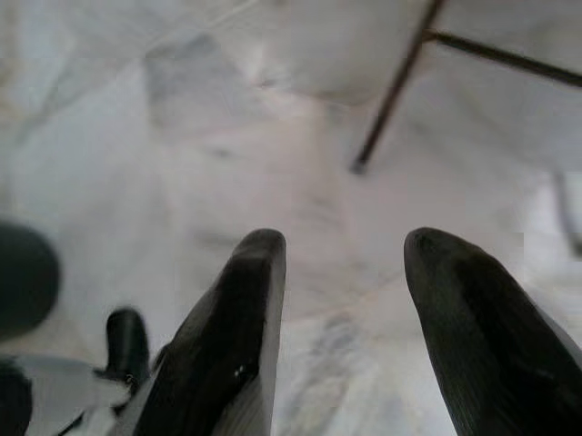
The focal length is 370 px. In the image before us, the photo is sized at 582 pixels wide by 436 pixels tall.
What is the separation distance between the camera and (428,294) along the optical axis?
0.085 metres

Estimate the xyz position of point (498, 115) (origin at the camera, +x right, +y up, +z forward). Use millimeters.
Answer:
(463, 214, 809)

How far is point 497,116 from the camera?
0.809 metres

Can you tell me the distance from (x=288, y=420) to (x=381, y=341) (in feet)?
0.686

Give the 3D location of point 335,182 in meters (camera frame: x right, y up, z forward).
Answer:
(0.085, 0.057, 0.688)

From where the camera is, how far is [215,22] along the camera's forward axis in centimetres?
75.5

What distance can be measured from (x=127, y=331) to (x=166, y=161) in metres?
0.316

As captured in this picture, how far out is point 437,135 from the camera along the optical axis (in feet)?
2.525

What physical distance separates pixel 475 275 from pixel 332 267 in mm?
596

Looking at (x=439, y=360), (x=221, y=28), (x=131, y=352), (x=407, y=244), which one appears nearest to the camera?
(x=439, y=360)

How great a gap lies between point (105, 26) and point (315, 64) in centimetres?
45.5

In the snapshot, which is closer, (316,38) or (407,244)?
(407,244)

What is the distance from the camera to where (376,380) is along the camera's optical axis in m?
0.631

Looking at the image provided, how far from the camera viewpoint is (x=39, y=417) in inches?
13.87

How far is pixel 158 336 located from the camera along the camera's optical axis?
0.657m

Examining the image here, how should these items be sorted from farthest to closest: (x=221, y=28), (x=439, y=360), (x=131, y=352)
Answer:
1. (x=221, y=28)
2. (x=131, y=352)
3. (x=439, y=360)

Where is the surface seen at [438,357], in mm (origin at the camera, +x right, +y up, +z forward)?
(33, -32, 81)

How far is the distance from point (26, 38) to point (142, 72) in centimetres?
29.2

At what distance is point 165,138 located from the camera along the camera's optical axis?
2.318ft

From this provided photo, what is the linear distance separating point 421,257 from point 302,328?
0.589 meters

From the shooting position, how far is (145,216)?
0.691 m

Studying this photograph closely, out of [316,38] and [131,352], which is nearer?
[131,352]

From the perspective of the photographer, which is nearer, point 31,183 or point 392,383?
point 392,383
